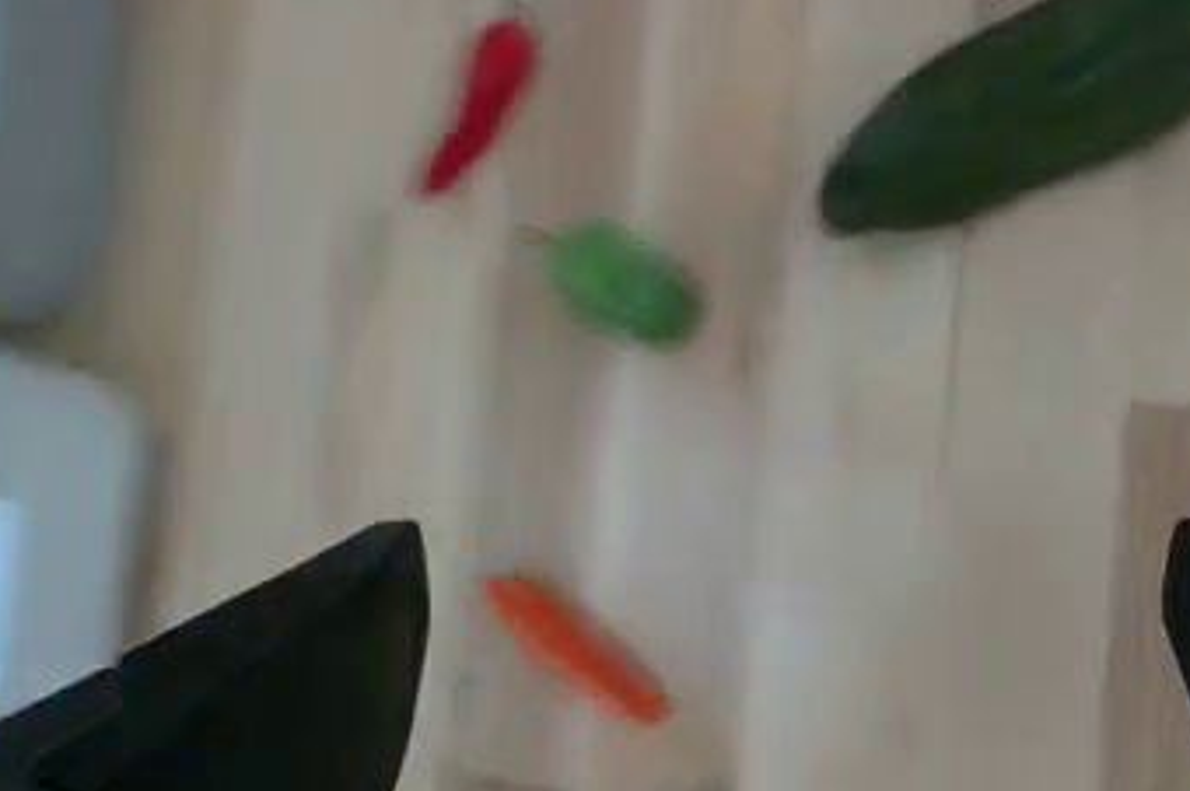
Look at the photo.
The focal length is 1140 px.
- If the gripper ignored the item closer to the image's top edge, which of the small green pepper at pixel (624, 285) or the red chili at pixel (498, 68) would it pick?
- The small green pepper
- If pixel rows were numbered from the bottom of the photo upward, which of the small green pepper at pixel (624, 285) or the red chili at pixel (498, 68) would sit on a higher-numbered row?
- The red chili
